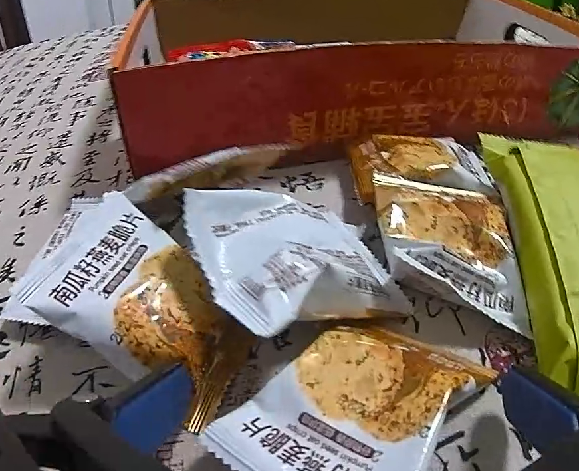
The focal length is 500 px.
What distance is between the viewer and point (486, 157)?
0.224 m

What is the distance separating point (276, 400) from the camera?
148mm

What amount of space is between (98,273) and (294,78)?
0.466ft

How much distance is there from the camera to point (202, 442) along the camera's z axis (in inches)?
5.29

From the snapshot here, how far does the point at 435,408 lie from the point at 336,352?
0.038 m

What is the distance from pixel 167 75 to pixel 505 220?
0.174 m

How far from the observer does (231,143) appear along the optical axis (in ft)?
0.869

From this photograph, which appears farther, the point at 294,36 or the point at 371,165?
the point at 294,36

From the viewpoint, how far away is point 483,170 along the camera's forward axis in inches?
10.18

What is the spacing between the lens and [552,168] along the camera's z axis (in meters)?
0.200

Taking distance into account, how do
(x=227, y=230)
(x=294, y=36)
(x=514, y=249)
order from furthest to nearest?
(x=294, y=36) → (x=514, y=249) → (x=227, y=230)

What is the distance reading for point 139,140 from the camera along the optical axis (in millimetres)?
253

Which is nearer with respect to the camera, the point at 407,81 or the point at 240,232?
the point at 240,232

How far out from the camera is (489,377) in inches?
6.08

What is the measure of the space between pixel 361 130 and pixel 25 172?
0.224 m

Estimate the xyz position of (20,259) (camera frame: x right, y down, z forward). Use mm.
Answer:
(-139, 12, 229)

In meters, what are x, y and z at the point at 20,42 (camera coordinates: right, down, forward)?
(-0.652, -0.454, 0.995)

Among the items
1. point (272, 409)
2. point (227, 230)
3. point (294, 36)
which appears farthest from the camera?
point (294, 36)

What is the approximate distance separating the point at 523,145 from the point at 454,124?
0.236 ft

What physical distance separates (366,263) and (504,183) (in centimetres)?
8.0

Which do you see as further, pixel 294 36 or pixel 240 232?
pixel 294 36

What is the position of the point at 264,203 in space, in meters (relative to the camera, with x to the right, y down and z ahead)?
(-0.009, -0.012, 0.181)

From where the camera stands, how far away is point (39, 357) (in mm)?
179
